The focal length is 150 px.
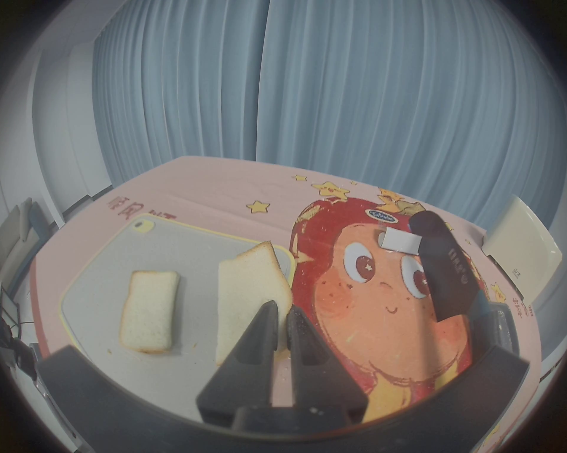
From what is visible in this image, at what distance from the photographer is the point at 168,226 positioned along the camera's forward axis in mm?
183

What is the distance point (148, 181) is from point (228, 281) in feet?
1.291

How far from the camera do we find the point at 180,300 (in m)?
0.112

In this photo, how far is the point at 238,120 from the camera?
78.8 centimetres

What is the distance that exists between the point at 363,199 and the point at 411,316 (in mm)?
235

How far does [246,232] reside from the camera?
19.0cm

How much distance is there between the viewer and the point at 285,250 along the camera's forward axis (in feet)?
0.557

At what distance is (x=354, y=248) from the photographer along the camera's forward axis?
7.22 inches

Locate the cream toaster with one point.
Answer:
(523, 248)

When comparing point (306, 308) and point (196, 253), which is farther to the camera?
point (196, 253)

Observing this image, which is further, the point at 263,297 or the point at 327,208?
the point at 327,208

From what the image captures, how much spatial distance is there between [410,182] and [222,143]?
1.186 meters

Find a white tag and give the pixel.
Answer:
(402,242)

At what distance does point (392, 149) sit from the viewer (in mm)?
655

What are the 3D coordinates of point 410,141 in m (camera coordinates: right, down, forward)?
(0.650, -0.440, 0.589)

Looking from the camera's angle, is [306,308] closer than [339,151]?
Yes

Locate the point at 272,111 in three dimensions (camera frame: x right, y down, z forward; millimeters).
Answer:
(-58, -625, 717)

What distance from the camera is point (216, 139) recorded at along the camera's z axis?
91.5 cm

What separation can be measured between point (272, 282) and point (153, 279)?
113 millimetres
